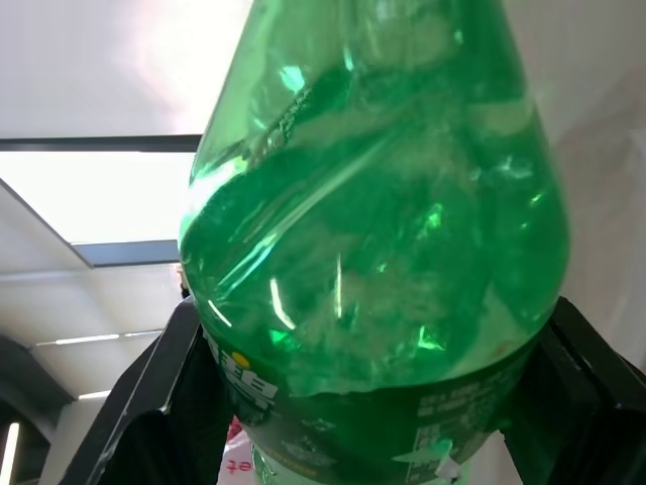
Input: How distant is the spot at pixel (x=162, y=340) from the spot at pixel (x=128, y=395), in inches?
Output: I'd say 0.4 inches.
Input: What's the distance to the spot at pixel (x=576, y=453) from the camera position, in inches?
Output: The spot at pixel (x=576, y=453) sits about 2.5 inches away.
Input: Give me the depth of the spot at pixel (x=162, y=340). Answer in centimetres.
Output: Maybe 7.1 centimetres.
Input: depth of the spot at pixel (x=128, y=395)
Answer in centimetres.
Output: 6.2 centimetres.
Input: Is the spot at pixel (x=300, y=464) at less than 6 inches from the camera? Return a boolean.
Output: True
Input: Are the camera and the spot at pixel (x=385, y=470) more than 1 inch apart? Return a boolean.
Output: True
